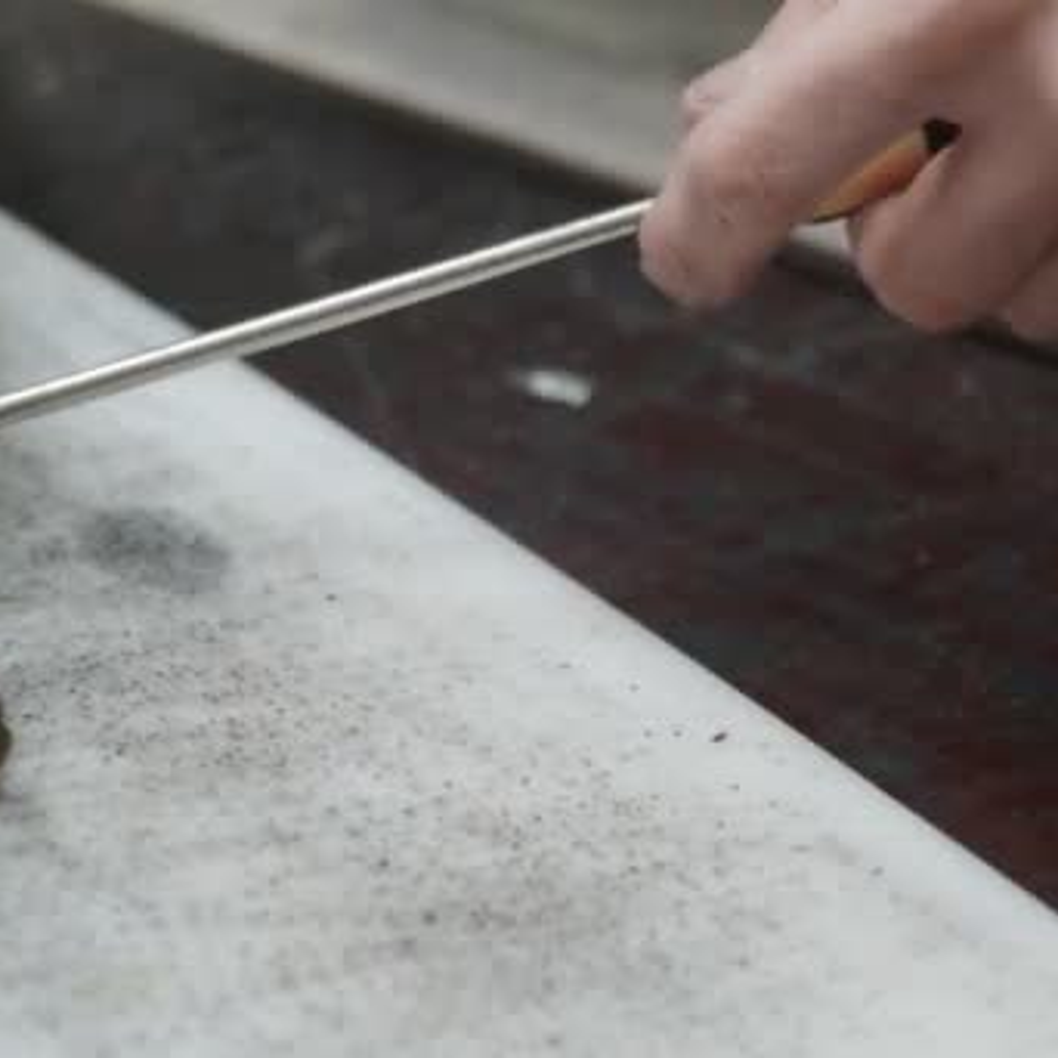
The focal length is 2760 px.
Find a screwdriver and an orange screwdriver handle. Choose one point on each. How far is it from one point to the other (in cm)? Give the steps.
Screwdriver: at (335, 317), depth ≈ 42.1 cm
Orange screwdriver handle: at (889, 171), depth ≈ 41.4 cm
Offset across the image ≈ 8.6 cm
Depth offset = 42.1 − 41.4 = 0.7 cm
Straight-line distance = √(offset across the image² + depth offset²) = √(8.6² + 0.7²) = 8.6 cm
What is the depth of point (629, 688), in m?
0.418
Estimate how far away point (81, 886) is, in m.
0.387
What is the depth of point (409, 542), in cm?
45.2
